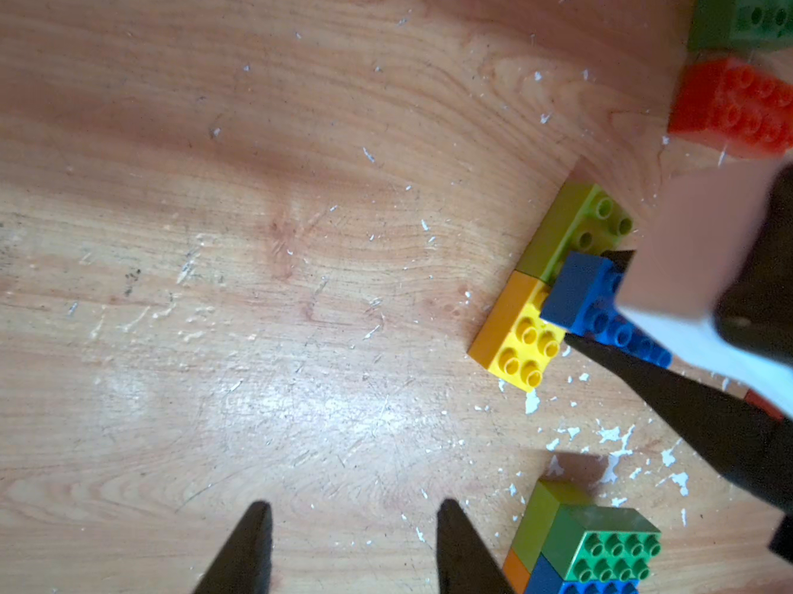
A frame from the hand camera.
[request] If the dark green brick at pixel (764, 2) were slid straight up to the top edge of the photo, would it still be in the right half?
[reply] yes
[request] If the red brick at pixel (739, 107) were shoved to the right across the picture, would it head toward the edge or the middle?
[reply] the edge
[request] From the camera's view, which side of the gripper, left or right, is the same side the dark green brick at pixel (764, 2) is on?
[reply] right
[request] Which side of the image, right or left, is farther from the red brick at pixel (739, 107)?
[reply] left
